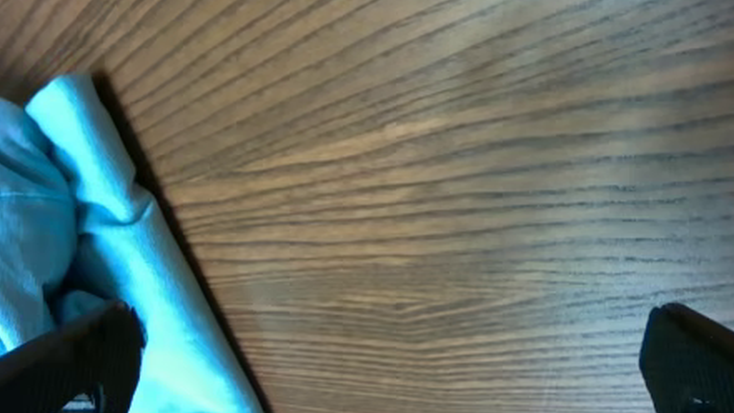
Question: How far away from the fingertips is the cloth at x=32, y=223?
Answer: 9.4 in

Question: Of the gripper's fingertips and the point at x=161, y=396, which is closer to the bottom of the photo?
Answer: the point at x=161, y=396

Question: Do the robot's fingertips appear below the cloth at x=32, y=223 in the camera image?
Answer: yes

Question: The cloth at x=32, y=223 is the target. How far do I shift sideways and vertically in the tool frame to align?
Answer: 6.8 in left and 3.0 in down

